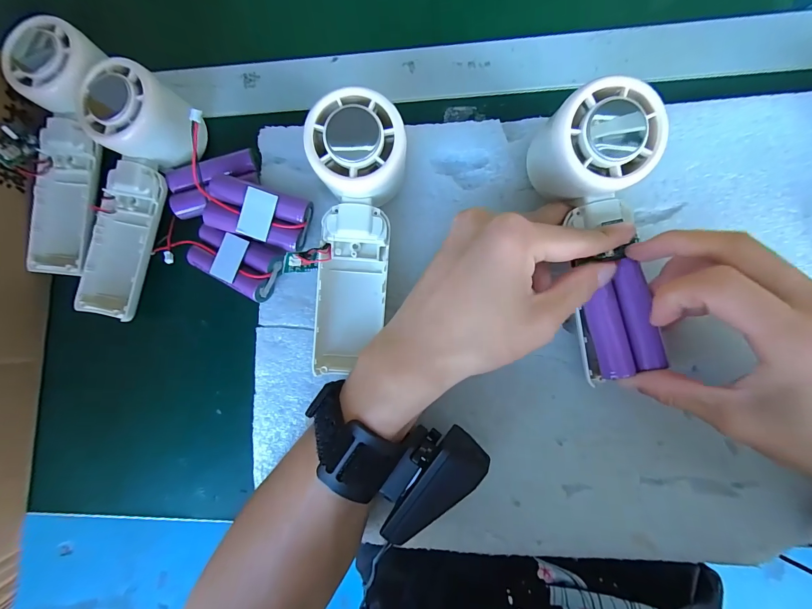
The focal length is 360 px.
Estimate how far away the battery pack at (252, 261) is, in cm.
24.9
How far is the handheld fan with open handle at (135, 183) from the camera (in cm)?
24.4
